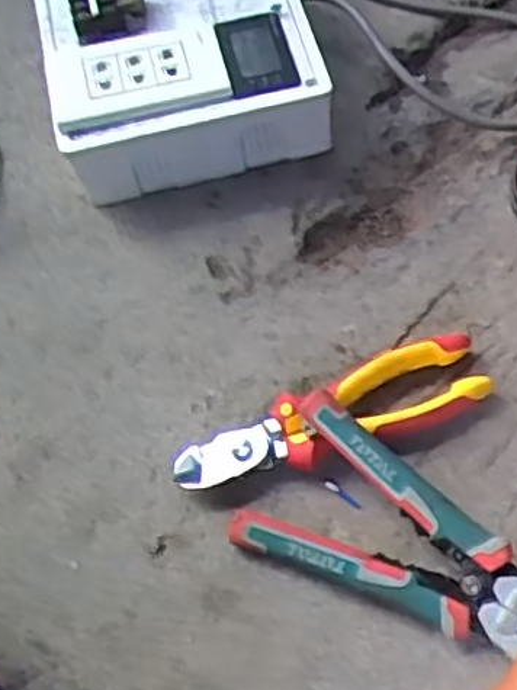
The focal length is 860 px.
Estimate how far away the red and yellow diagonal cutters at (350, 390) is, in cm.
54.2
